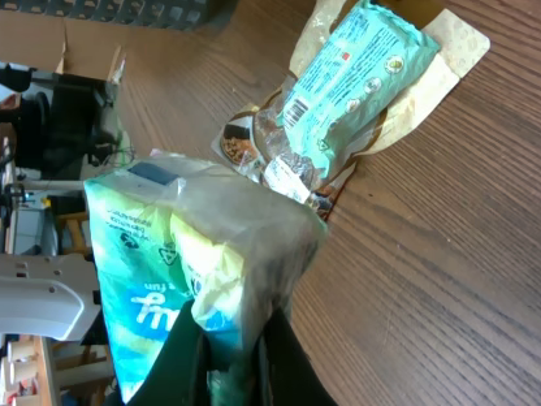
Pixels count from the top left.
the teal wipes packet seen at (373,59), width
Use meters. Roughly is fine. 0.07
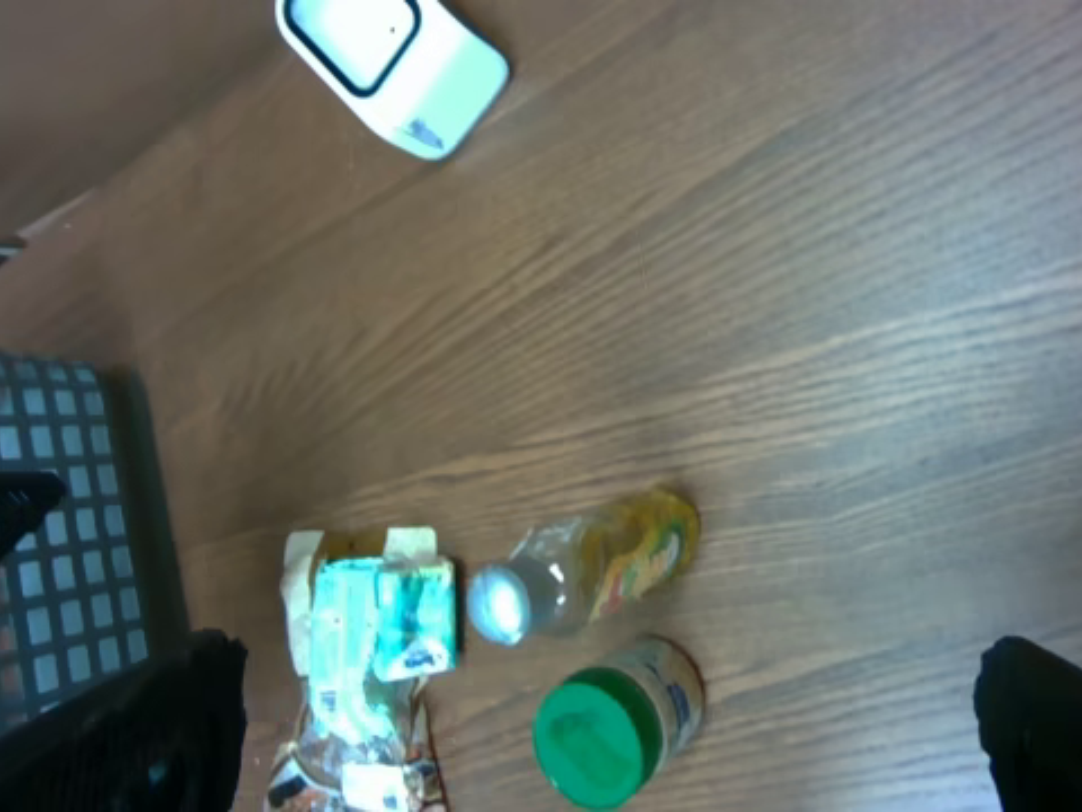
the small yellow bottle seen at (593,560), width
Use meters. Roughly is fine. 0.05
